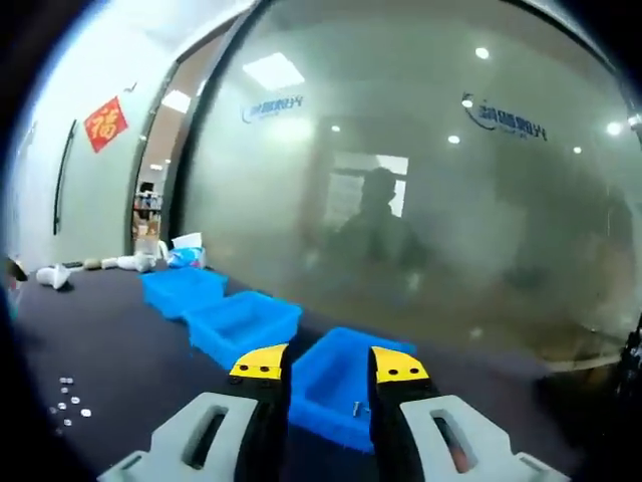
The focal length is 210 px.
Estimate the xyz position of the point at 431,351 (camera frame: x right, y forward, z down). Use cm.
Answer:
(19.1, 33.4, 19.6)

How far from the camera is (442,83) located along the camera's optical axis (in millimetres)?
336

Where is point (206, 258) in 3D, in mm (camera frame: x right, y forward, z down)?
(-432, 648, 37)

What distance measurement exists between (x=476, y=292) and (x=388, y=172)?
12.21 inches

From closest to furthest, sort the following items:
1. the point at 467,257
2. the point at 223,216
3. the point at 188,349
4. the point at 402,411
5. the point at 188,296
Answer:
the point at 402,411, the point at 188,349, the point at 188,296, the point at 467,257, the point at 223,216

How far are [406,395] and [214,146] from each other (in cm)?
83.0

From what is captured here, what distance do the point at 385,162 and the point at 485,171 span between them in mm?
217

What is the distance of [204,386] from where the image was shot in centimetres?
17.5

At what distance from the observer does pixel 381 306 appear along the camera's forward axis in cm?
43.3

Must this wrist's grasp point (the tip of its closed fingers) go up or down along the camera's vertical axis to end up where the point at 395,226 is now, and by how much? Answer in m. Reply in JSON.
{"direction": "up", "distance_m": 0.099}

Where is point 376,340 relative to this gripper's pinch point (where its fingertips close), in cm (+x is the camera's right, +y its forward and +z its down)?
(5.3, 14.6, 7.5)

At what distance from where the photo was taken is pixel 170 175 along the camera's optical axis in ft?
2.153

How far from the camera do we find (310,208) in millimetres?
482

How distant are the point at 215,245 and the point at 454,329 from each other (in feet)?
2.338

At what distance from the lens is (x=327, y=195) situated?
0.465m

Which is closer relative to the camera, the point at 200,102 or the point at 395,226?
the point at 395,226

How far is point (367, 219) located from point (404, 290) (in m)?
0.167

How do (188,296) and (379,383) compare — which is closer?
(379,383)

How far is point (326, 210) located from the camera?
46.8 centimetres

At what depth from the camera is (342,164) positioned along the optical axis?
446 millimetres

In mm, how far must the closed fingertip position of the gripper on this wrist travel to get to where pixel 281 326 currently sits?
188

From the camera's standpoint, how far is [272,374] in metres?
0.076

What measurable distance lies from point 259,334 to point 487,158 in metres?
0.516

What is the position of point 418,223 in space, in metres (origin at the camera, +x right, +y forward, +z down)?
(0.175, 0.394, -0.049)

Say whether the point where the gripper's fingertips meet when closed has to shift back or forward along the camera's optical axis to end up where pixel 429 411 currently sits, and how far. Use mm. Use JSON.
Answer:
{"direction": "back", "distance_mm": 78}

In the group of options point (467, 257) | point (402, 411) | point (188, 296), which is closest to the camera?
point (402, 411)

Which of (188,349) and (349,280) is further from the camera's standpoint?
(349,280)
